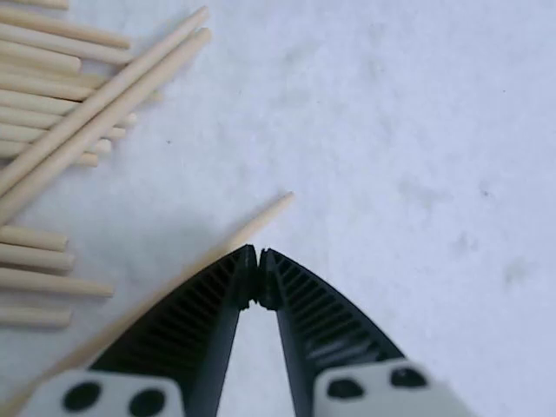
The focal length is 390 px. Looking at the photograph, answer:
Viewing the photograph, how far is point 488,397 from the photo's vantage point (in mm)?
164

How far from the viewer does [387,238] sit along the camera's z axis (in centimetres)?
16.1

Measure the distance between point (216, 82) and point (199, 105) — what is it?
0.038 feet

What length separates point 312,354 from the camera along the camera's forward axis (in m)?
0.085

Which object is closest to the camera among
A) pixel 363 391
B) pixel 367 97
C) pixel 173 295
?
pixel 363 391

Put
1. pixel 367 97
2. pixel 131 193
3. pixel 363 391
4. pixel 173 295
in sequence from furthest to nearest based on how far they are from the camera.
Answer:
pixel 367 97, pixel 131 193, pixel 173 295, pixel 363 391

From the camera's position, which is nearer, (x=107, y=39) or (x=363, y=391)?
(x=363, y=391)

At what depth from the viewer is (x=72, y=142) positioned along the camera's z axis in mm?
127

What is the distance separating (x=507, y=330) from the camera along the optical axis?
6.71 inches

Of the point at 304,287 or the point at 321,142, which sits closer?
the point at 304,287

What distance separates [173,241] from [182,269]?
0.034 ft

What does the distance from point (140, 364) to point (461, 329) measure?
0.135 metres

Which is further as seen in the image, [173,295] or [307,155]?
[307,155]

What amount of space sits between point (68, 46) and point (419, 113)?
0.138 m

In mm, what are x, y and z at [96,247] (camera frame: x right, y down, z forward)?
(-58, 15, 130)

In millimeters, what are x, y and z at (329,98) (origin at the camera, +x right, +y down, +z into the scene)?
(23, -43, 162)

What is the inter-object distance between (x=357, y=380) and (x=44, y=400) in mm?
57

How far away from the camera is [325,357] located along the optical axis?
0.084 m

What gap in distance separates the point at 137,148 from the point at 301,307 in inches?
3.17

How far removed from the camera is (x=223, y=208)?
14.4 cm

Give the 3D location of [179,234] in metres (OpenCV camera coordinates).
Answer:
(-0.033, 0.011, 0.138)

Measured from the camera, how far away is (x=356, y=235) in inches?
6.20

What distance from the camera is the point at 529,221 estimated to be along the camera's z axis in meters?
0.181
